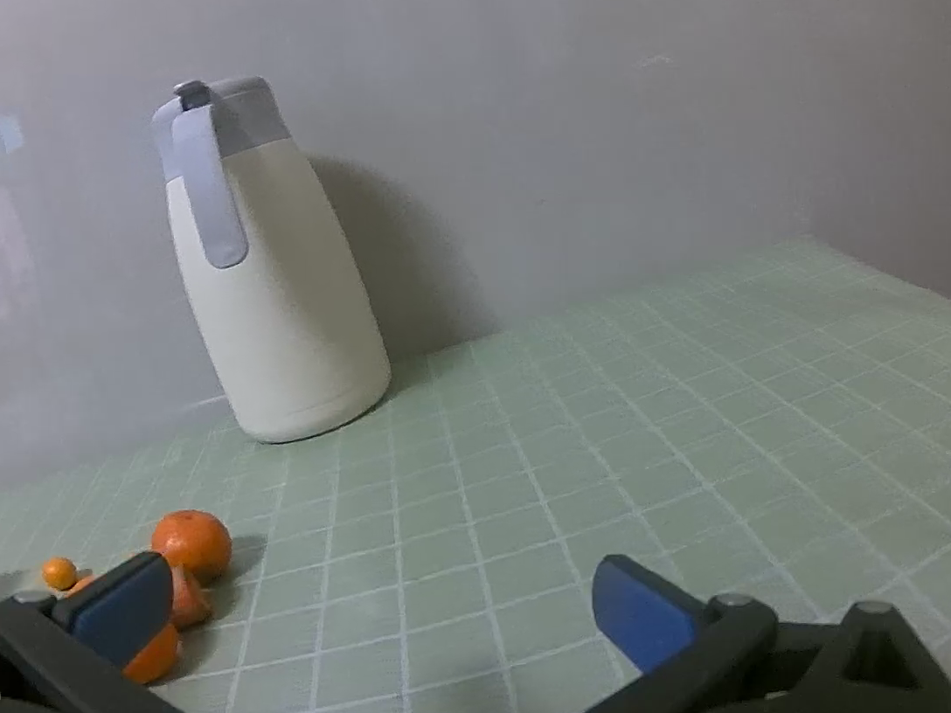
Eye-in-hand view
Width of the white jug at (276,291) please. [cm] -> Maybe 11.9 centimetres.
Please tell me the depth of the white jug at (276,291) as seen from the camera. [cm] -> Its depth is about 43.6 centimetres.
